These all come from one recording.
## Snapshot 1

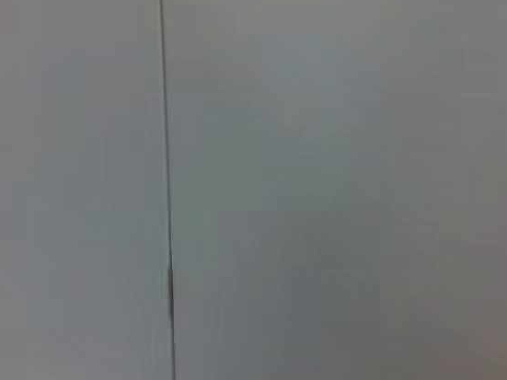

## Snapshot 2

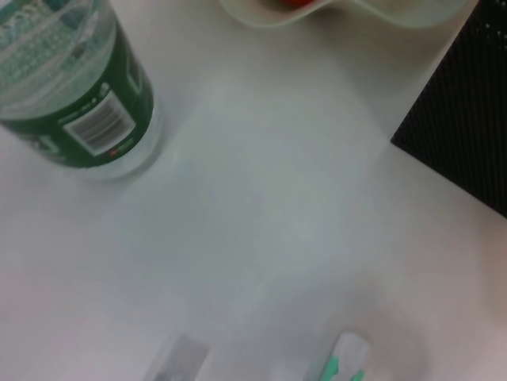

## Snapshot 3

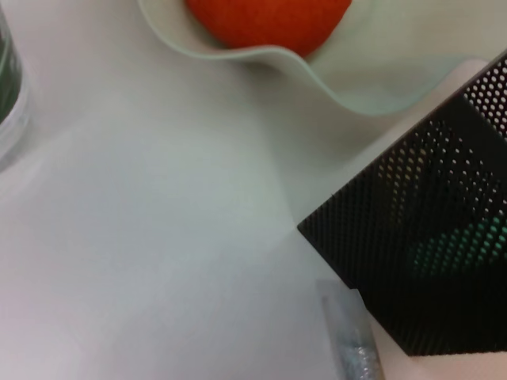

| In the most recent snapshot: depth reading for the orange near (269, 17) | 7.4 in. |
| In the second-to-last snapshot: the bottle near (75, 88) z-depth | 6.2 in. |
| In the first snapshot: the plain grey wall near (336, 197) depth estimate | 15.9 in. |
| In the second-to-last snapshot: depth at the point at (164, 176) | 9.2 in. |
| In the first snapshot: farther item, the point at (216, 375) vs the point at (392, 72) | The point at (216, 375). |
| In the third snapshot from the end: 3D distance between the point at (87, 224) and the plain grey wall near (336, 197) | 12.4 in. |
